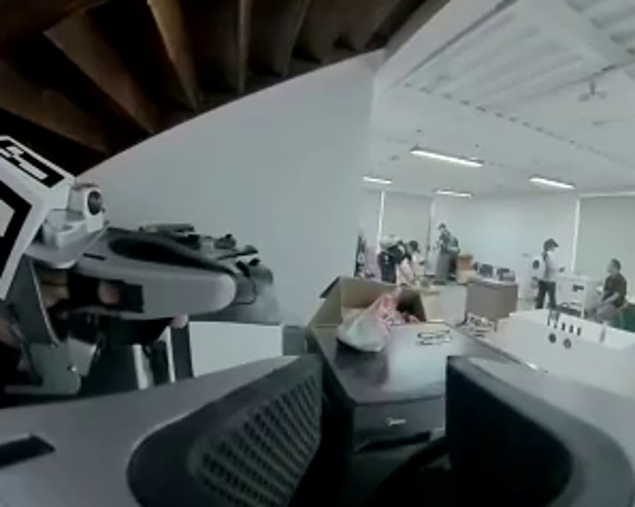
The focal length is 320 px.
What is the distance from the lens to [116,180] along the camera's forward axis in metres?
1.80

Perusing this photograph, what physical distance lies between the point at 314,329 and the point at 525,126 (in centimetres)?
360.3

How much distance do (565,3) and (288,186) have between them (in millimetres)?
2081

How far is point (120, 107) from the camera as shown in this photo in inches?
50.13

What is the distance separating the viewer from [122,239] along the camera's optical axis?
0.22 m

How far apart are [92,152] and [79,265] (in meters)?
2.01

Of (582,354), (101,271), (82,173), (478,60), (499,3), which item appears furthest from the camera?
(582,354)

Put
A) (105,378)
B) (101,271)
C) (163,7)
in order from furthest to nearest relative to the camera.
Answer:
(163,7) → (105,378) → (101,271)

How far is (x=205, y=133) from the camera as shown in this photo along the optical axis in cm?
187.3

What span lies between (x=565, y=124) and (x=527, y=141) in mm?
711

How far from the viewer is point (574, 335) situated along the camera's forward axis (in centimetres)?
275.7

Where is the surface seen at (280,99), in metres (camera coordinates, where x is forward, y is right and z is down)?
(1.949, -0.267, -0.990)

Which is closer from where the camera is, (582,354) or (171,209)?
(171,209)

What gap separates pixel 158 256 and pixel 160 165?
1889 mm

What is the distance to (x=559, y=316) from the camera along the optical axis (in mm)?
3261

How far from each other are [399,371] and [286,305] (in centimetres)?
141.5

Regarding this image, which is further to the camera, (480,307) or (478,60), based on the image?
(480,307)

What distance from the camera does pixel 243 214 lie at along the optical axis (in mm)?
2044

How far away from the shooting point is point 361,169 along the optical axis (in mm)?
2220

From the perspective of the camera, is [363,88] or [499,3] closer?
[499,3]

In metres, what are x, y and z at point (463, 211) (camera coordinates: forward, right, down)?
(5.625, 2.747, -0.742)

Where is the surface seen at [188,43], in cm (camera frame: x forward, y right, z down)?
(120.4, -59.8, -88.2)

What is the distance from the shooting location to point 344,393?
78.5 centimetres
